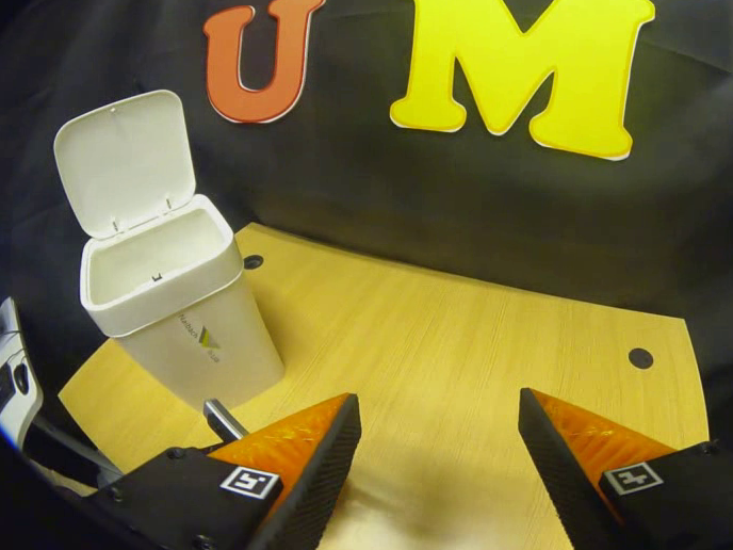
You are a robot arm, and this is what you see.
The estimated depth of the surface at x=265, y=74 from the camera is 0.57 m.
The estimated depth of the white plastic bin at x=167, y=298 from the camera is 0.32 m.
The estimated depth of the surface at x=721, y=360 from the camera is 0.48 m.
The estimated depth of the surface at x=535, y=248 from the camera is 0.57 m.
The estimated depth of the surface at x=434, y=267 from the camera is 0.73 m.
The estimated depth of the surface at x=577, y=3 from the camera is 0.25 m.
